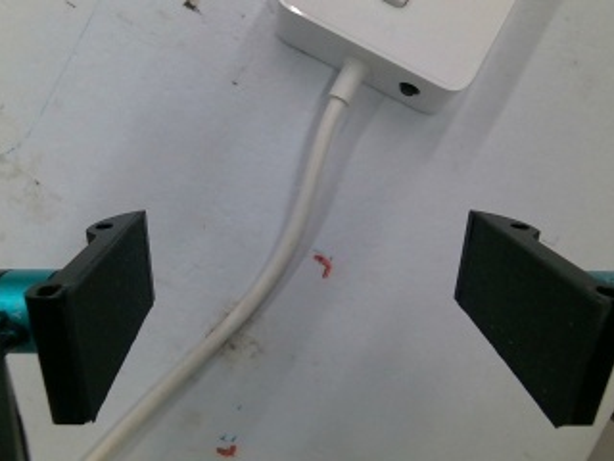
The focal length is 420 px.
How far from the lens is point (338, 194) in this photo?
0.633ft

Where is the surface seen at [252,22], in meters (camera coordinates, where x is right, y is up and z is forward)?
(-0.026, 0.097, 0.193)

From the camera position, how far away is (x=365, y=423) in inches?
7.56

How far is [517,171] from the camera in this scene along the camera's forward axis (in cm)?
19.7

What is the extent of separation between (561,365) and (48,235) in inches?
7.86

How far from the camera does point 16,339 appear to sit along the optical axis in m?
0.071

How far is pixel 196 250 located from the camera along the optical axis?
7.45 inches

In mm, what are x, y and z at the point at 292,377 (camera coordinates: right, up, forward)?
(-7, -67, 190)

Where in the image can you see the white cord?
[284,250]

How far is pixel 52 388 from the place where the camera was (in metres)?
0.069

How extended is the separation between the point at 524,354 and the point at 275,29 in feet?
0.554

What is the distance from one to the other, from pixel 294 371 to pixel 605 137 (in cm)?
17.6

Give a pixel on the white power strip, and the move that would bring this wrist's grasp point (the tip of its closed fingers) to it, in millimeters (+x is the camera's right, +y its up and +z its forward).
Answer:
(400, 43), offset (37, 81, 52)

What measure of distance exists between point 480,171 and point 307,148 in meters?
0.079

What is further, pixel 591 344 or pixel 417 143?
pixel 417 143

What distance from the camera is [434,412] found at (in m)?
0.194

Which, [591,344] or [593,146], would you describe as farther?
[593,146]

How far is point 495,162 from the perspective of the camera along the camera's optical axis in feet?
0.647

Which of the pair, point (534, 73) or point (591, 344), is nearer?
point (591, 344)
